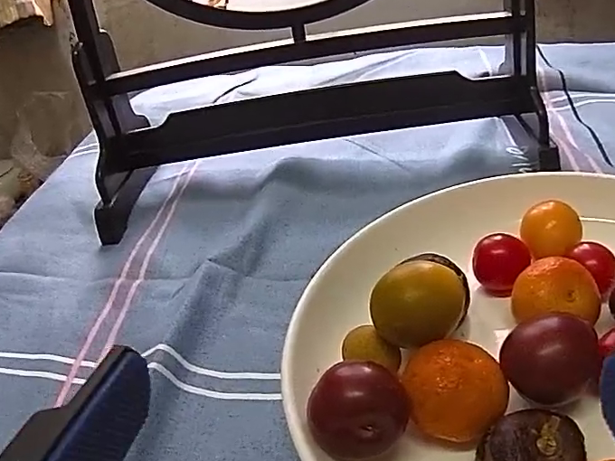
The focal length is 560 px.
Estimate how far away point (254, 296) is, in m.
0.321
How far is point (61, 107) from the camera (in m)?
1.122
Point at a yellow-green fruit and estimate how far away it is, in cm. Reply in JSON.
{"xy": [419, 303], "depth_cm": 22.3}
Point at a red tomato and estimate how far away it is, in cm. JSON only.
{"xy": [499, 258], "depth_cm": 27.9}
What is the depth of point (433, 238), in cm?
31.5
